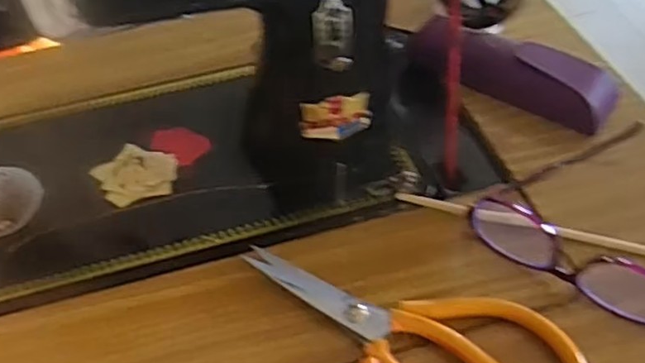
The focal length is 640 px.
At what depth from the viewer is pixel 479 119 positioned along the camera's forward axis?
0.472m

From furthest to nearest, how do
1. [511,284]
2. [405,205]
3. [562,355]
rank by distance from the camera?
[405,205]
[511,284]
[562,355]

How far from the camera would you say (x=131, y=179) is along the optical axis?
0.430 metres

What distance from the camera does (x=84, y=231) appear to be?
0.548 metres

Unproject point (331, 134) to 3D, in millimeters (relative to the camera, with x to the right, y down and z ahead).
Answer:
(5, -29, 407)

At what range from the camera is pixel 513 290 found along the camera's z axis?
0.368m

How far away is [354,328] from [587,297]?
0.441ft

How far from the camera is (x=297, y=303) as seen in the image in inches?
14.20

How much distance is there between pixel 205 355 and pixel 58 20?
191 mm

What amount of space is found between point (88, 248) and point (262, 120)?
9.05 inches

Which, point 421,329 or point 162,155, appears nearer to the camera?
point 421,329

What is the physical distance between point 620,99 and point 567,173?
0.313 feet

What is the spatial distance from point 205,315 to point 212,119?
0.242 metres

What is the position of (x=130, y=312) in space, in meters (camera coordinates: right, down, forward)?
(-0.113, 0.077, 0.364)

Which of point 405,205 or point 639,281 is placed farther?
point 405,205

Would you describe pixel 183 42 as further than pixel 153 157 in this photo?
Yes

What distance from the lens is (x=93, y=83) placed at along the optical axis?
52.0 centimetres

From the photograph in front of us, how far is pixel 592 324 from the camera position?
360mm

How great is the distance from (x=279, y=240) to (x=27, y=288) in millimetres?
155

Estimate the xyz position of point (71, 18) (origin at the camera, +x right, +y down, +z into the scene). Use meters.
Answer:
(-0.125, -0.080, 0.320)

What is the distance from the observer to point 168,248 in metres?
0.393

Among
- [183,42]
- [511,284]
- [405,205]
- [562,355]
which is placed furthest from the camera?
[183,42]

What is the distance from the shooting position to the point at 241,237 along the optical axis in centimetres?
39.4
